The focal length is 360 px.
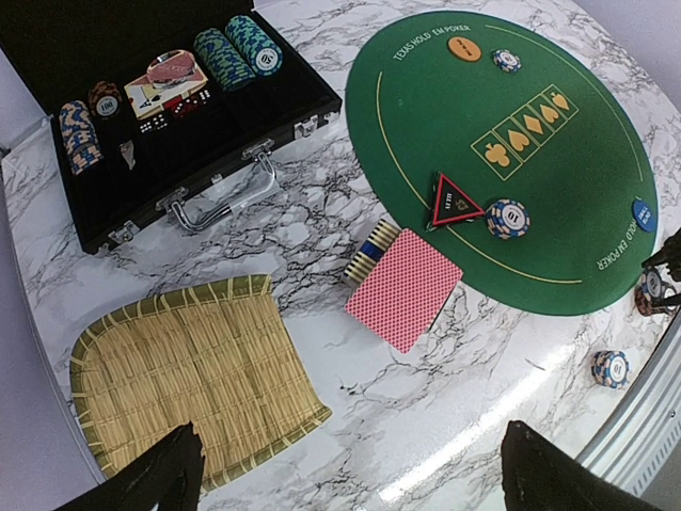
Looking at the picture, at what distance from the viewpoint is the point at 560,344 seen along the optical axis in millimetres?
320

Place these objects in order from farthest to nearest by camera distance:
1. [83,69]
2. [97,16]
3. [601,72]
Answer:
[601,72], [83,69], [97,16]

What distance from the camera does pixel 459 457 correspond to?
28.2 centimetres

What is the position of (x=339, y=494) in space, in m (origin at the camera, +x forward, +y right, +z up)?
(0.267, -0.001, -0.208)

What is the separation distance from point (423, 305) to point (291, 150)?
204 millimetres

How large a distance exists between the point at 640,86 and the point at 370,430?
774mm

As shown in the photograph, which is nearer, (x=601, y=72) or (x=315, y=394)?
(x=315, y=394)

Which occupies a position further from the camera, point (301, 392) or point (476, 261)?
point (476, 261)

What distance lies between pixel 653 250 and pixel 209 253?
55.7 cm

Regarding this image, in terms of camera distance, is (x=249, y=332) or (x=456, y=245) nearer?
(x=249, y=332)

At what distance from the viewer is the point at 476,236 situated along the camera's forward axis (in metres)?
0.35

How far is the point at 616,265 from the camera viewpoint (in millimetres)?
351

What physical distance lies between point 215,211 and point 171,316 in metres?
0.11

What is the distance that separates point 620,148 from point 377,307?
1.511 feet

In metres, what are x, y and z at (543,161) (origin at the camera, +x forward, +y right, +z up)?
(0.385, 0.250, 0.117)

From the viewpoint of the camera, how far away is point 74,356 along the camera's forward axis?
25.0 cm

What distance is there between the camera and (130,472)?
0.06 m

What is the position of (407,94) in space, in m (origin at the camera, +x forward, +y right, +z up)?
(0.396, 0.079, 0.192)

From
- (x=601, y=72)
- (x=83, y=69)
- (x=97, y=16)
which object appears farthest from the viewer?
(x=601, y=72)

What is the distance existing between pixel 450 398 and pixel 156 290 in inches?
11.42

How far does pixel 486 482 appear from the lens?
0.28 m

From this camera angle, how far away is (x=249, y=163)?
0.35m

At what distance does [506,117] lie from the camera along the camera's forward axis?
1.312ft
